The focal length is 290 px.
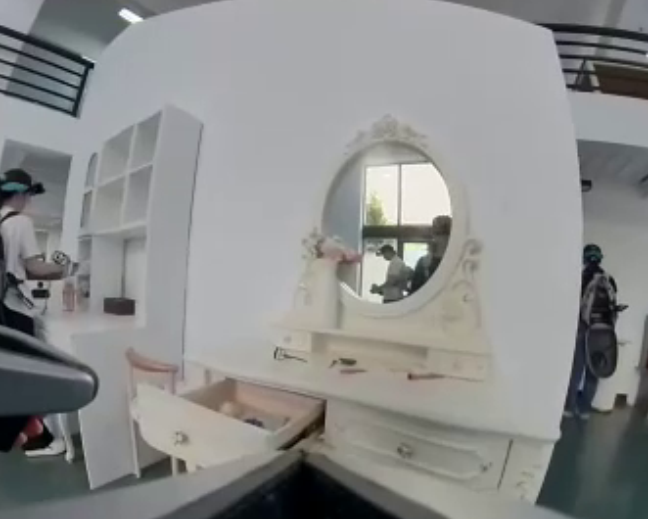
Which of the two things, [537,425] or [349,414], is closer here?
[537,425]

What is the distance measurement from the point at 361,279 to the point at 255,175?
0.70 metres

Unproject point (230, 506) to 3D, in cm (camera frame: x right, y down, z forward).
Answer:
(-2.3, 6.0, 5.5)

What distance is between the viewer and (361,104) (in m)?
1.14

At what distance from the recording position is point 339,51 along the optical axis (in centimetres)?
121.9

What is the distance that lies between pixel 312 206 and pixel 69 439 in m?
1.67

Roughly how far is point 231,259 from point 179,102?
119.6 cm

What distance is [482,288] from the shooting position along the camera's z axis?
87.7 cm

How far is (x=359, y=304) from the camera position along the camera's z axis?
3.385ft

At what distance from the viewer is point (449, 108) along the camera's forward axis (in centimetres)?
99.1

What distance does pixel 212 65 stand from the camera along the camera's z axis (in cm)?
162.5

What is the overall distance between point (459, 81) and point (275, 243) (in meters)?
0.95

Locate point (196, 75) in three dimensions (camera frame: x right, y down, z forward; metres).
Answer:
(-0.774, -1.187, 1.686)

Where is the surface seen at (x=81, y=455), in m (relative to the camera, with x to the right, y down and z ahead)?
(-1.357, 1.029, 1.109)

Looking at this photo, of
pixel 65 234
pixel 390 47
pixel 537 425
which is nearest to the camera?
pixel 537 425

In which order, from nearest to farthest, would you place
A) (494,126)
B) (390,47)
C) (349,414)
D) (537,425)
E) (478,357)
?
(537,425) → (349,414) → (478,357) → (494,126) → (390,47)

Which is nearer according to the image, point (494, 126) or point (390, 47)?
point (494, 126)

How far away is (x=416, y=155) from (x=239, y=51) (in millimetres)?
1229

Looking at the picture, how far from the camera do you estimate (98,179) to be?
5.337ft

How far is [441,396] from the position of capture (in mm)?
610

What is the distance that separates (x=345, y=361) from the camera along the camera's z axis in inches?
33.48

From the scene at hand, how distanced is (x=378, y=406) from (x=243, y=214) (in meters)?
1.06

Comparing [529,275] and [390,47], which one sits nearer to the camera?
[529,275]
